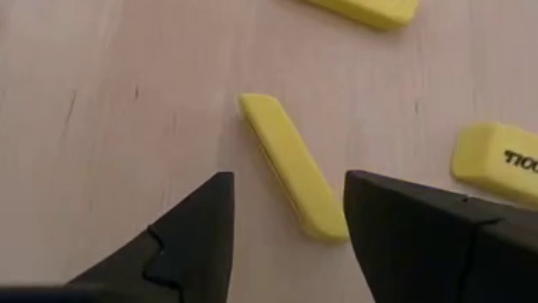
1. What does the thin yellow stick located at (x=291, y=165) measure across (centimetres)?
Approx. 1.4 centimetres.
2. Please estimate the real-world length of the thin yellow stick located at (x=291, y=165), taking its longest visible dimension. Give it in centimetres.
Approx. 5.6 centimetres.
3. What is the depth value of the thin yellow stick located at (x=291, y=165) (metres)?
Approx. 0.152 metres.
